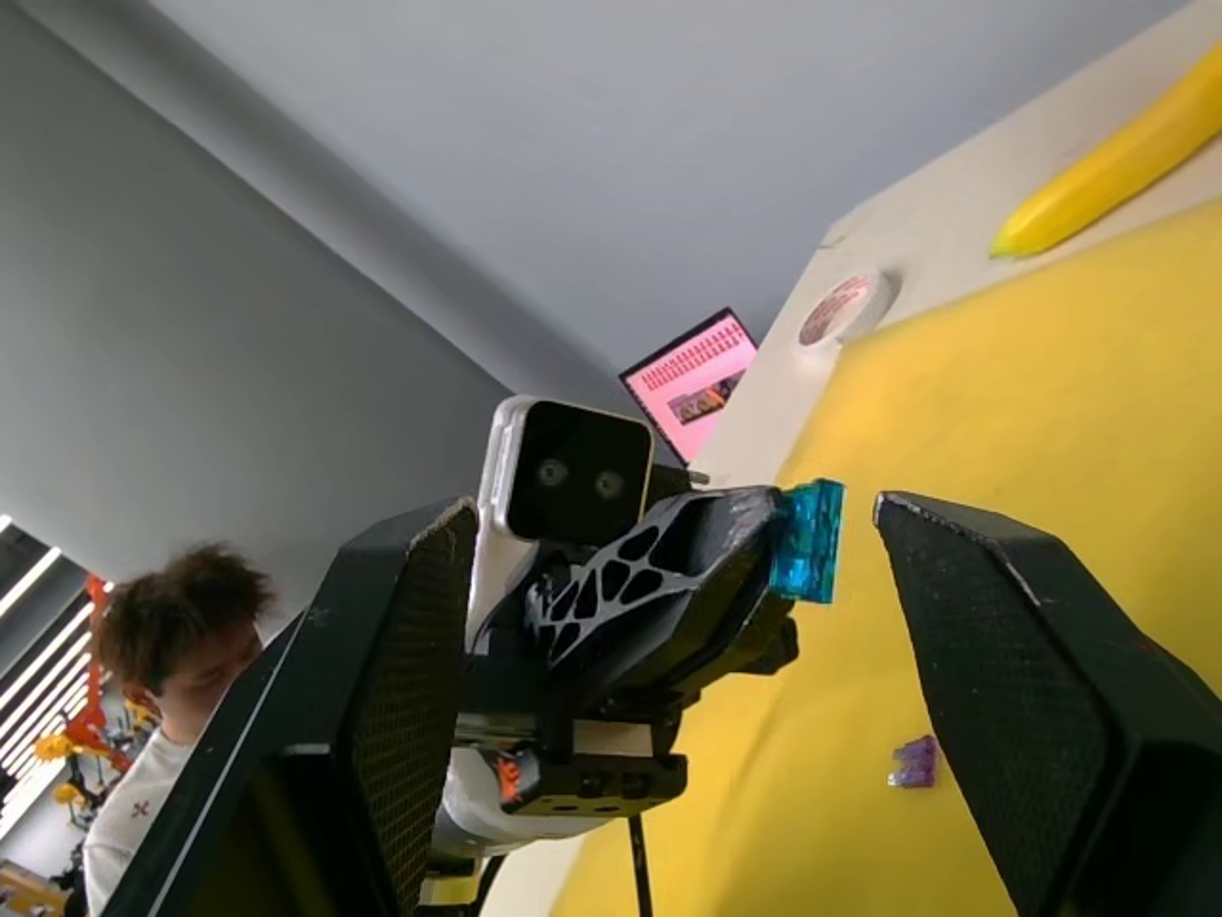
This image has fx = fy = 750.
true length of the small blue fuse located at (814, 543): 2 centimetres
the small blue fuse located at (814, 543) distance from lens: 11 centimetres
